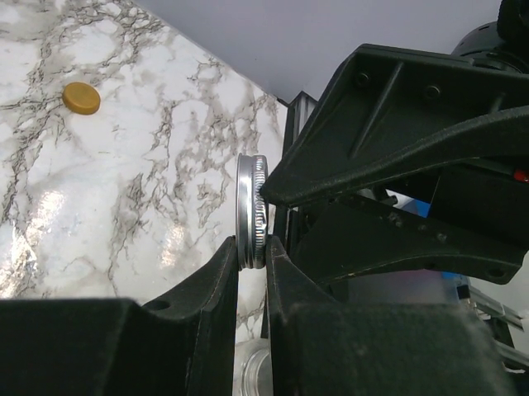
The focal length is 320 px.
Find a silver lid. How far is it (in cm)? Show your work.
Pixel: (252, 168)
Edges: (251, 157), (251, 267)
Apparent span = 267 − 157 = 110 px
Real span ≈ 4.6 cm
Depth = focal length × real span ÷ apparent span = 320 × 4.6 ÷ 110 = 13.4 cm
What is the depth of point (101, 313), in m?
0.033
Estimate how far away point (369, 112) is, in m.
0.139
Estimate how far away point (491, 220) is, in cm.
16.2
